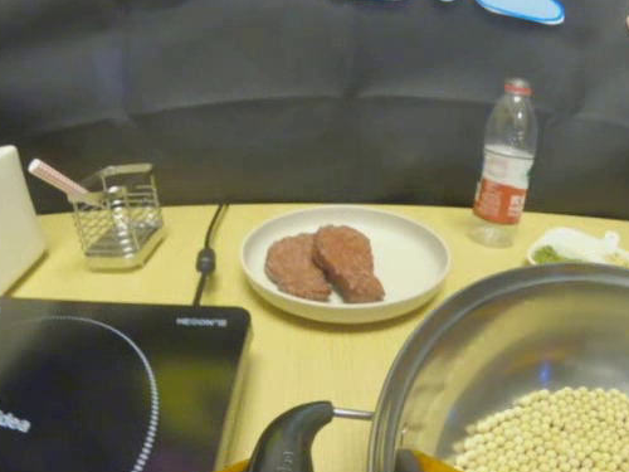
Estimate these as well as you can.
- Distance of the plate at (x=418, y=259) from the lens?
- It's about 42.2 cm away.
- How far back from the lens is the black induction cooktop at (x=22, y=418)?
- Around 16.2 cm.
- So which is further, the steel pot at (x=588, y=342) or pixel (x=344, y=327)?
- Pixel (x=344, y=327).
- Can you tell how far pixel (x=473, y=59) is from the camera?
- It's about 47.7 cm away.
- What is the depth value of pixel (x=88, y=43)?
- 45.1 cm.
- So how far away from us is pixel (x=105, y=305) in this picture?
- Its depth is about 27.0 cm.
- From where the camera is, is pixel (x=440, y=39) the more distant one compared to pixel (x=335, y=366)? Answer yes or no.
- yes
